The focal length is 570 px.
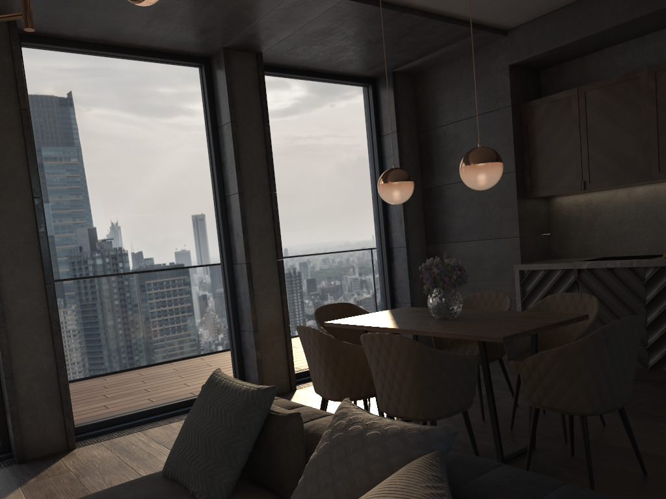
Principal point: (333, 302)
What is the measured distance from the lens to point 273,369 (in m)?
5.16

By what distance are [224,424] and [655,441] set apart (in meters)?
2.54

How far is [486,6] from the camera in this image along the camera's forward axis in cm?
456

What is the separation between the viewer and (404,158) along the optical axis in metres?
6.07

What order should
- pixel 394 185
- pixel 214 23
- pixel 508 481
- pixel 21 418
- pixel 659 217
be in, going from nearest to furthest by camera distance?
pixel 508 481
pixel 394 185
pixel 21 418
pixel 214 23
pixel 659 217

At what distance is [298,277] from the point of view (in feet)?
18.5

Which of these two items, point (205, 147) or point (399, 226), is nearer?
point (205, 147)

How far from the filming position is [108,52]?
4477 millimetres

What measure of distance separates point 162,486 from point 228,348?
292cm

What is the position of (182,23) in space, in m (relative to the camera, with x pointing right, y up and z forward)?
(-1.11, 2.05, 4.22)

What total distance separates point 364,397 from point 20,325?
245 cm

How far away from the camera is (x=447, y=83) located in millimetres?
5762

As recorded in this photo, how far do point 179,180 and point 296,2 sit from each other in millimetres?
1714

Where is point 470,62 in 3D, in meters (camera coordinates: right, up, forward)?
(1.32, 2.31, 5.51)

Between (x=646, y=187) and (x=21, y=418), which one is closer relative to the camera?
(x=21, y=418)

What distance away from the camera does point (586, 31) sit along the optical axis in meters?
4.59

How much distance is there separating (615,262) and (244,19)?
3.40 meters

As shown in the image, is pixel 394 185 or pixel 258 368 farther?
pixel 258 368

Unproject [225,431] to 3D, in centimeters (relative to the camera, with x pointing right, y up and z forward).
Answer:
(-40, -48, 214)

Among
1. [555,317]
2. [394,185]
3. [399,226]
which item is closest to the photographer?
[555,317]

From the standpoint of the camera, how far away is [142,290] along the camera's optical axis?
4.71 m

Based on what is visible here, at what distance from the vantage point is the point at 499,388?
15.4 ft

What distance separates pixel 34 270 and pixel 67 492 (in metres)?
1.57
